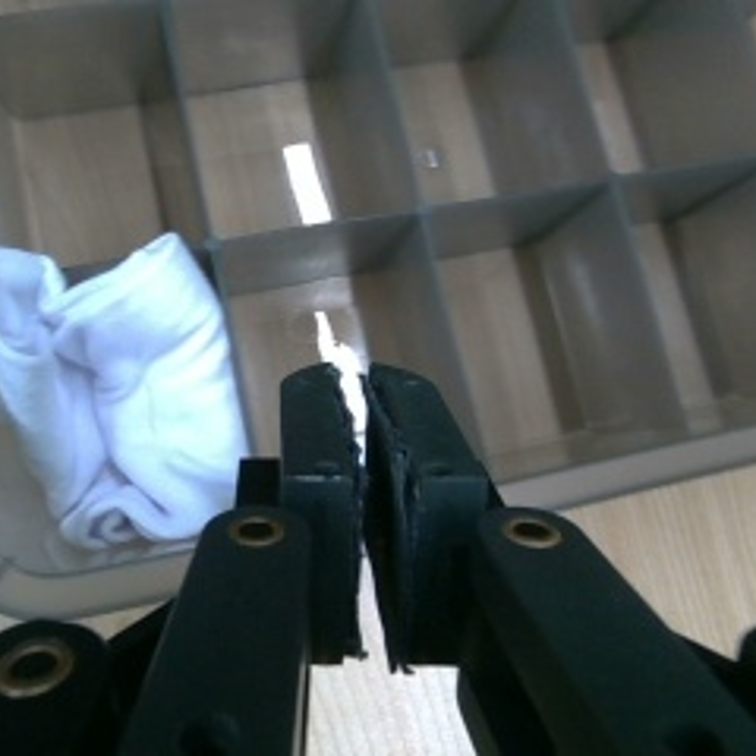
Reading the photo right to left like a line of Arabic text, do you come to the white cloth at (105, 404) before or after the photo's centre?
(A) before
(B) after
B
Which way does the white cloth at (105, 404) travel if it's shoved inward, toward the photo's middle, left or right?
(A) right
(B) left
A
